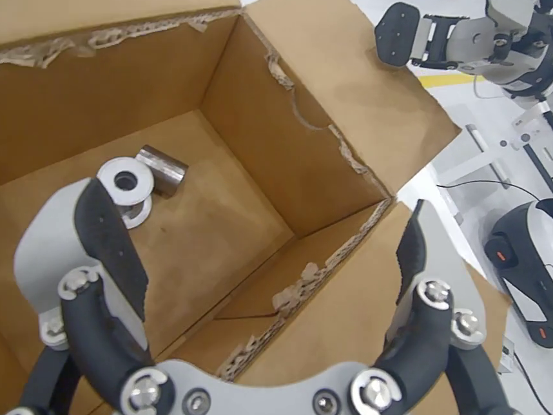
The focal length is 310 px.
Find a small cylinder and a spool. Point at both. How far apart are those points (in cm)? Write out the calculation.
Small cylinder: at (167, 171), depth ≈ 31.8 cm
Spool: at (127, 178), depth ≈ 28.7 cm
Offset in the image plane ≈ 3.0 cm
Depth offset = 31.8 − 28.7 = 3.1 cm
Straight-line distance = √(offset in the image plane² + depth offset²) = √(3.0² + 3.1²) = 4.3 cm
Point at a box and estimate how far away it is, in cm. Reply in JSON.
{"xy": [24, 41], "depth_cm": 18.7}
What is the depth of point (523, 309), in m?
1.466
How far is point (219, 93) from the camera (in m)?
0.354
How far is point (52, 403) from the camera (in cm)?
6.7
